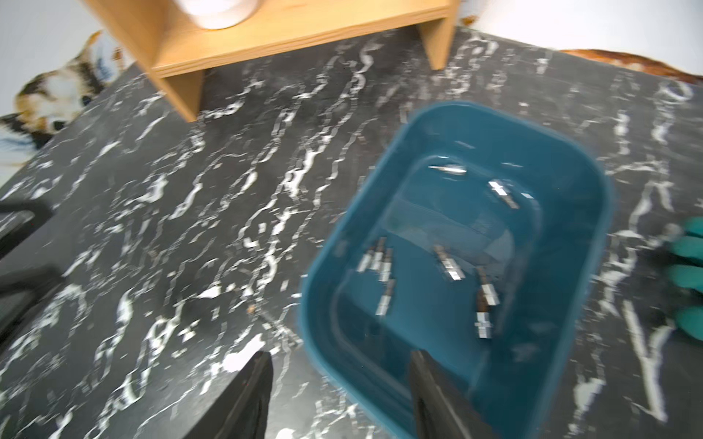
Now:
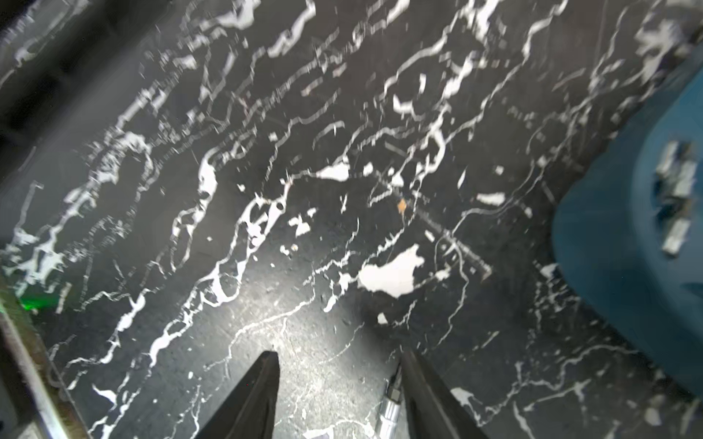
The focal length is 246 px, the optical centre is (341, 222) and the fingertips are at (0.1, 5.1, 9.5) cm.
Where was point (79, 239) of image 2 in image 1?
[20, 377]
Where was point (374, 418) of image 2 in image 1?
out of view
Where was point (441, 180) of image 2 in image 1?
[273, 288]
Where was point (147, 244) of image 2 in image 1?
[76, 370]
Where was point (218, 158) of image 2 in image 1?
[132, 294]
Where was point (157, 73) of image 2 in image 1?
[92, 240]
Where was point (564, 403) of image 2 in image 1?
[344, 422]
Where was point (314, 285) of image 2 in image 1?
[194, 377]
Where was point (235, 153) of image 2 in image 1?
[145, 289]
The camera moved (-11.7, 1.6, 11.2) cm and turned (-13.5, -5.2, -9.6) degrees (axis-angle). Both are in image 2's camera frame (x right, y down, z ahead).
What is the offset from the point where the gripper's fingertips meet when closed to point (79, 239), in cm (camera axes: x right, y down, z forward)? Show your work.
Match in image 1: (20, 377)
Lens distortion: small, but non-square pixels can throw off triangulation
Estimated depth ≈ 19.9 cm
Right of the camera = (x - centre x) * depth / focal length = (79 - 341) * 19.9 / 246 = -21.2 cm
Down from the camera = (y - centre y) * depth / focal length = (239 - 222) * 19.9 / 246 = 1.4 cm
From the fingertips = (right, down, depth) - fingertips = (-21.2, 1.4, 19.9) - (0.1, 5.1, 9.5) = (-21.3, -3.7, 10.4) cm
If I closed now, would that point be between the fingertips? no
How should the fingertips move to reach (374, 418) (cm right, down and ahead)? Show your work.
Match in image 1: out of view, so can't triangulate
Estimated depth ≈ 14.2 cm
Right of the camera ≈ 1.9 cm
Down from the camera ≈ 10.6 cm
From the fingertips = (right, down, depth) - fingertips = (1.9, 10.6, 14.2) - (0.1, 5.1, 9.5) = (1.8, 5.5, 4.7) cm
If I closed now, would that point be between the fingertips? no
